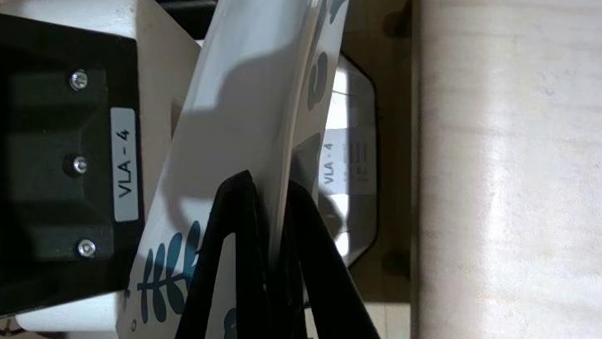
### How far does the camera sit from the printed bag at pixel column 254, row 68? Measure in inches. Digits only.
5.4

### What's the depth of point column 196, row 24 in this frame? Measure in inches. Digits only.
17.5

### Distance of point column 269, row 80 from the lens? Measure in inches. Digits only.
5.3

